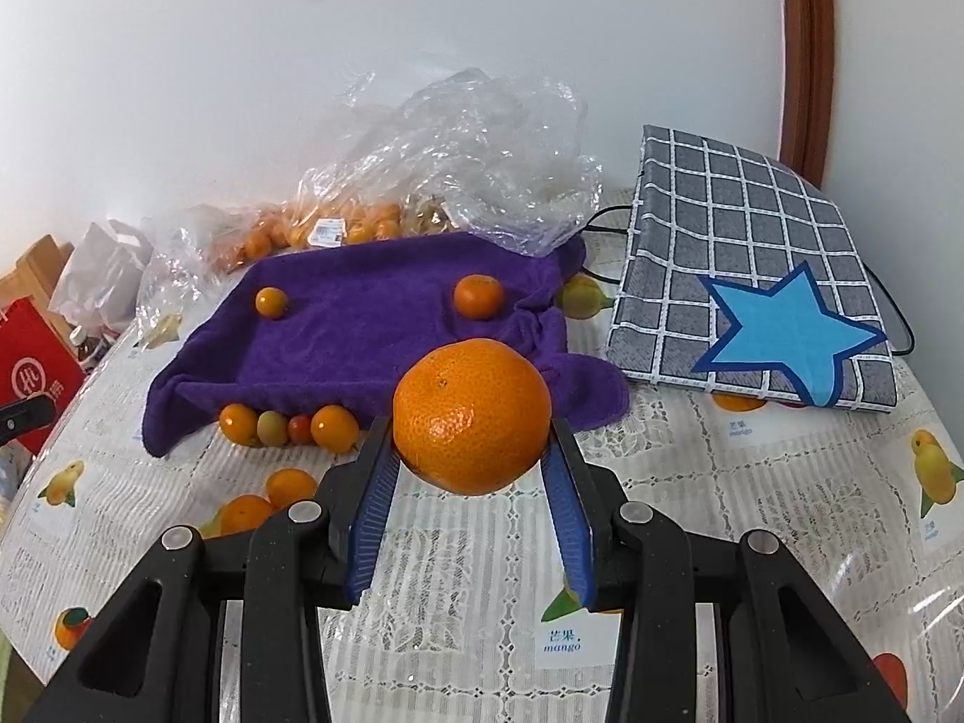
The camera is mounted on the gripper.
direction to move the large orange mandarin to reach the blue star, left or right: right
In this shot, the vertical image direction of the large orange mandarin with respect to the blue star is down.
toward the blue star, the camera-relative depth direction for the large orange mandarin: farther
